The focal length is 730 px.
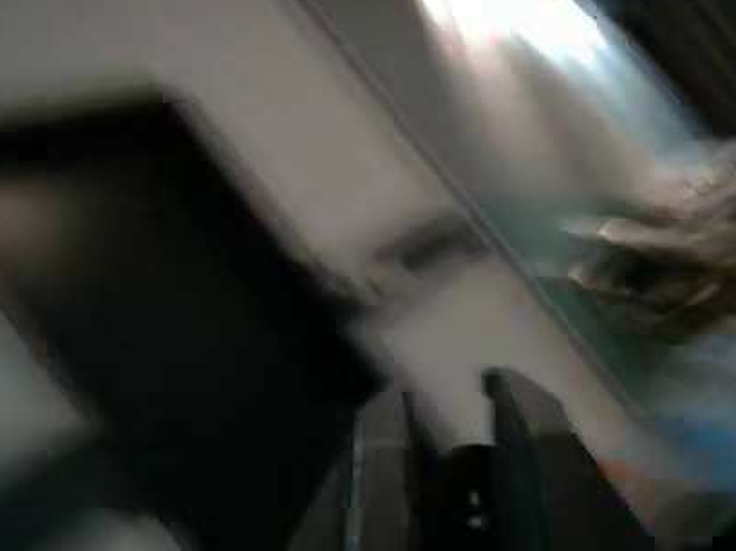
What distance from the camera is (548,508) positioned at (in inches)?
2.99

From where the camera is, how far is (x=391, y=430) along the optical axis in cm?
8.9

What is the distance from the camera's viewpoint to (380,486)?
0.262 ft

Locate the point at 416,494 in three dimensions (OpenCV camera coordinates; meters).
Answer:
(0.006, 0.025, 0.082)

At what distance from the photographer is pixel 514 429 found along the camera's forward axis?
0.297 feet

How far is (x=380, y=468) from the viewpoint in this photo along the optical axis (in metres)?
0.083

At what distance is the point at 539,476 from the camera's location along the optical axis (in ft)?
0.264

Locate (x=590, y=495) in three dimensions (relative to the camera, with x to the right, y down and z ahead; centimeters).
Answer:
(2.4, 2.4, 7.8)

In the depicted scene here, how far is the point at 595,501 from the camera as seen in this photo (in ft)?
0.255

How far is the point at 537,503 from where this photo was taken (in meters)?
0.077

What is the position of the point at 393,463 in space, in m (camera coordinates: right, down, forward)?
(0.003, 0.021, 0.083)

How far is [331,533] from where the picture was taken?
0.241 feet
